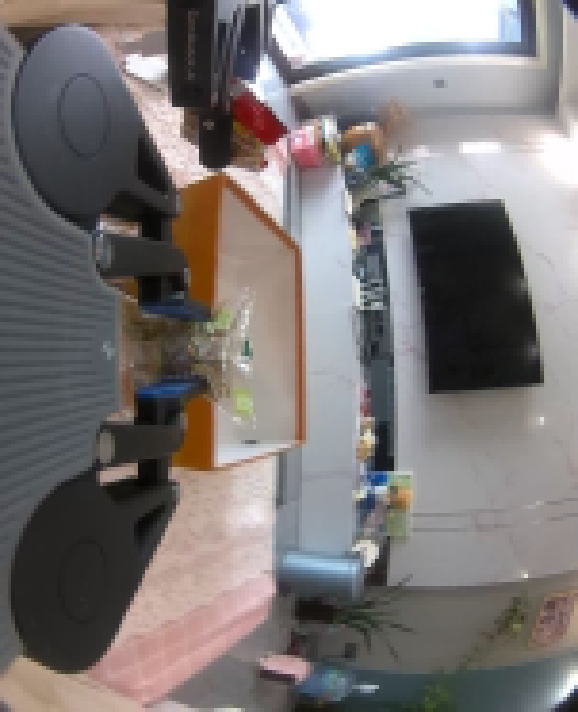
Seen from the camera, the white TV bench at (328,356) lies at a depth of 177.8cm.
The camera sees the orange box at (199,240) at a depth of 29.5cm.
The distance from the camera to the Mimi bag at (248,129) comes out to 14.6cm.
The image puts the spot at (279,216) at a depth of 71.1cm.
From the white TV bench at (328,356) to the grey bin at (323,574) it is 112.9cm.
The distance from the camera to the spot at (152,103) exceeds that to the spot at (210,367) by 21.9cm.
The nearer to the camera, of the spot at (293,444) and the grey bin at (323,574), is the spot at (293,444).
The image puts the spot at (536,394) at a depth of 140.9cm.
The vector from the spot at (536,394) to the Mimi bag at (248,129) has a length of 193.9cm.
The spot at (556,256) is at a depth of 146.2cm.
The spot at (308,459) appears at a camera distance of 169.8cm.
